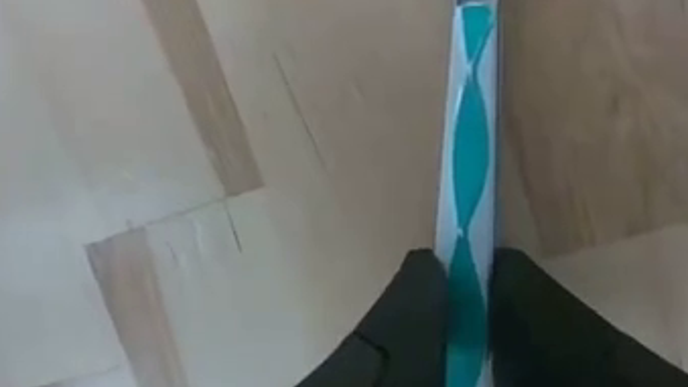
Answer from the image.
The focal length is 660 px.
A string stretched from the spot at (57, 260) to the spot at (337, 248) would measure 47 millimeters.
From the lens, the spot at (337, 248) is about 93 millimeters away.
The actual distance between the spot at (102, 82) and the spot at (323, 25) is close to 35 millimeters.
